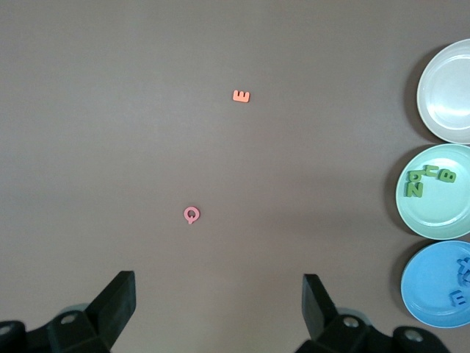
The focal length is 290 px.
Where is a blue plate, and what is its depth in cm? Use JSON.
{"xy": [433, 281], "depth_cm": 62.4}
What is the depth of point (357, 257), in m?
0.625
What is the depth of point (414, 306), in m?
0.626
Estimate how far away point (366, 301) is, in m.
0.638
